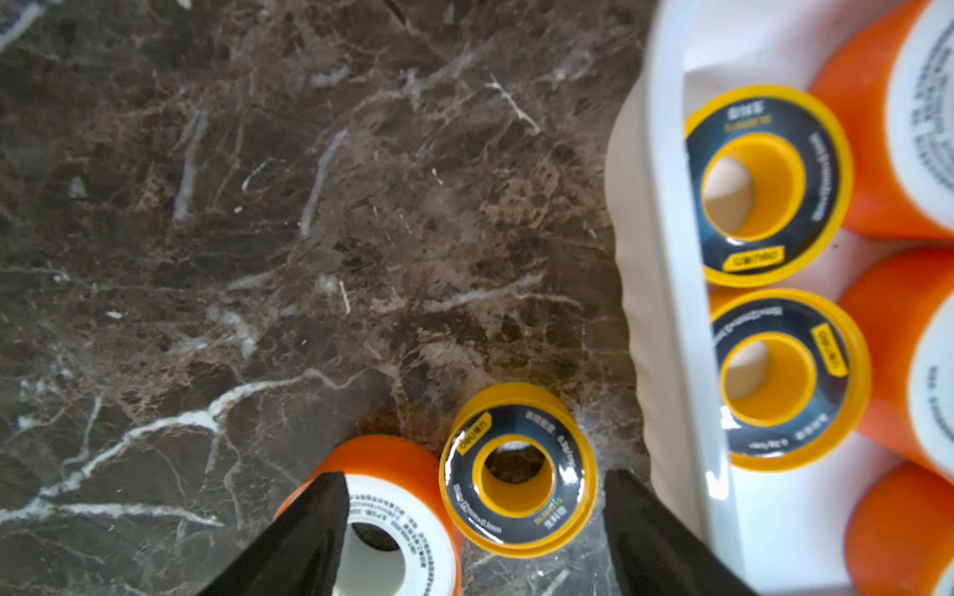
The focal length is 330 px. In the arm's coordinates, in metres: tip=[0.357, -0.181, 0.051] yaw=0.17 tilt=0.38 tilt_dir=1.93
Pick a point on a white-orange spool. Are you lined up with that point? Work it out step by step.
White-orange spool: pixel (393, 515)
Spot straight below the gripper: (478, 443)
Error right in the image ≈ -0.031 m
Error up in the image ≈ -0.024 m
Image right, in the arm's axes = (cos(yaw), sin(yaw)) = (cos(0.17), sin(0.17)) = (0.986, 0.169)
Image up, in the arm's axes = (-sin(yaw), cos(yaw)) = (-0.169, 0.986)
Move = error right × image right + error up × image up = -0.031 × (0.986, 0.169) + (-0.024) × (-0.169, 0.986) = (-0.027, -0.029) m
Goal = tip + move = (0.357, -0.181) + (-0.027, -0.029) = (0.330, -0.210) m
Distance to move = √((-0.027)² + (-0.029)²) = 0.040 m
Lined up (within 0.02 m)? 0.040 ≥ 0.02, so no
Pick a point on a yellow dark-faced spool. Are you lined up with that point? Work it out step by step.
Yellow dark-faced spool: pixel (518, 467)
Spot straight below the gripper: (478, 443)
Error right in the image ≈ 0.015 m
Error up in the image ≈ -0.019 m
Image right, in the arm's axes = (cos(yaw), sin(yaw)) = (cos(0.17), sin(0.17)) = (0.986, 0.169)
Image up, in the arm's axes = (-sin(yaw), cos(yaw)) = (-0.169, 0.986)
Move = error right × image right + error up × image up = 0.015 × (0.986, 0.169) + (-0.019) × (-0.169, 0.986) = (0.018, -0.016) m
Goal = tip + move = (0.357, -0.181) + (0.018, -0.016) = (0.375, -0.197) m
Distance to move = √(0.018² + (-0.016)²) = 0.024 m
Lined up (within 0.02 m)? 0.024 ≥ 0.02, so no
